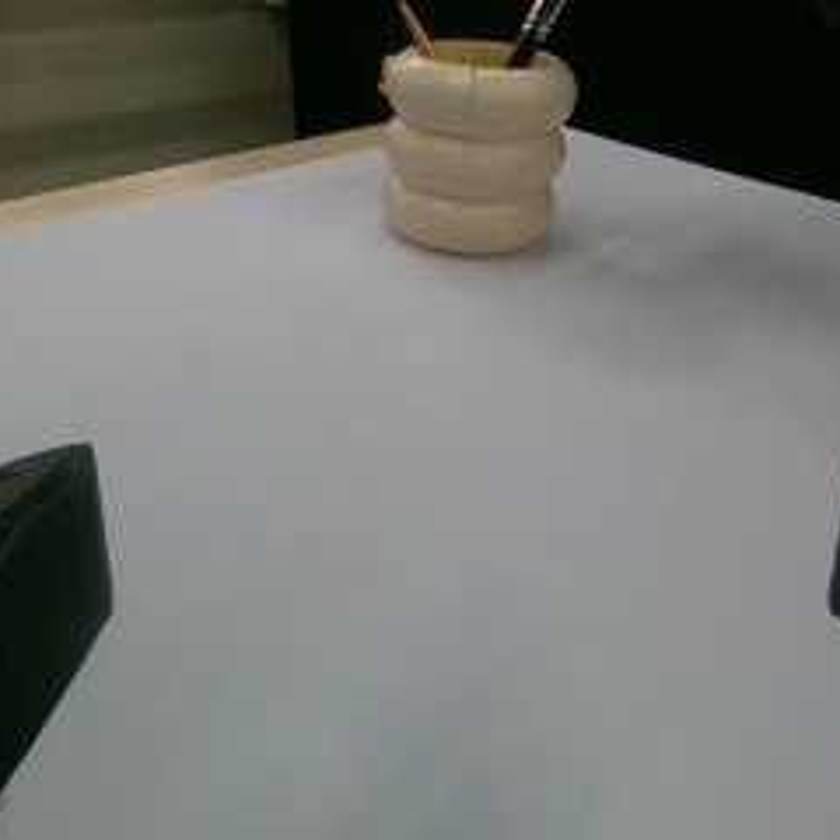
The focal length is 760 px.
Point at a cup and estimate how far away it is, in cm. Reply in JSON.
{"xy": [477, 148], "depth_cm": 39.2}
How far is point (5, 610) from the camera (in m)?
0.07
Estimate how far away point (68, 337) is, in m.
0.33
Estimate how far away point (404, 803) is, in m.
0.17
